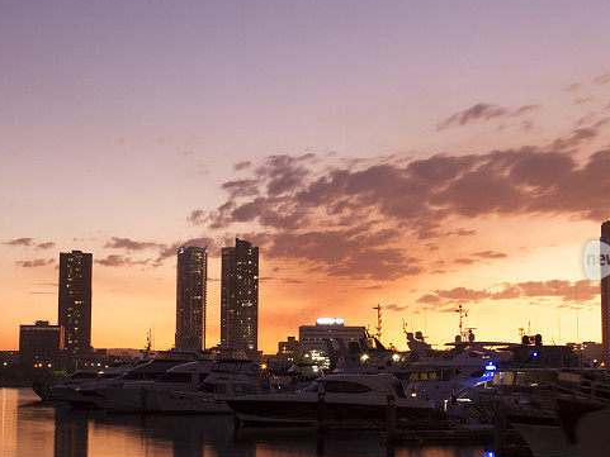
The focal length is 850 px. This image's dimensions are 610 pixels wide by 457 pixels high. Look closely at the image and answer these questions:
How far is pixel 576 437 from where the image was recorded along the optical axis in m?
17.9

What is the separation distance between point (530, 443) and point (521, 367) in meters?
13.6

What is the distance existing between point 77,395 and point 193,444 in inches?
1200

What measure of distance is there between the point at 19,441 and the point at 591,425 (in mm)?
29189

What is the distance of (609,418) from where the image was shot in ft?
56.7

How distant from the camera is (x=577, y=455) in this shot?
18.0m

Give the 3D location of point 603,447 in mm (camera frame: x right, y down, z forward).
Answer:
(6312, 4653, 17542)

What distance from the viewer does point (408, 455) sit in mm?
32351

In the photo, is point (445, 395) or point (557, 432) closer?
point (557, 432)

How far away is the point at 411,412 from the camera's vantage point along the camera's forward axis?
1627 inches

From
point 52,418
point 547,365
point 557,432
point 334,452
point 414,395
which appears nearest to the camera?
point 557,432

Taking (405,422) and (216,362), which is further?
(216,362)

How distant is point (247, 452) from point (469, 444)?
9.75 m

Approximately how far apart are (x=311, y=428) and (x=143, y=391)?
16723 mm

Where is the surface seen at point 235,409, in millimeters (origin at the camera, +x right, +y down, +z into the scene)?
(-3562, 9312, 43610)

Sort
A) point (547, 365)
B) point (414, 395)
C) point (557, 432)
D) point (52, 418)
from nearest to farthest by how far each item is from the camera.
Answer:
point (557, 432) → point (547, 365) → point (414, 395) → point (52, 418)

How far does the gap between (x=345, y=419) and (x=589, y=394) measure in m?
23.2

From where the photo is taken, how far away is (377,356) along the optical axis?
55844 mm

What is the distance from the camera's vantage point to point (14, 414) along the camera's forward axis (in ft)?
210

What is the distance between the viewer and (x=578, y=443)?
17.9 meters

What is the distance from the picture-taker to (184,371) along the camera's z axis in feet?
198

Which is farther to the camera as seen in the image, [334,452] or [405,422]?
[405,422]

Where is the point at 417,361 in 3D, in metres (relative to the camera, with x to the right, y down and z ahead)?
(7.90, 9.33, 58.91)
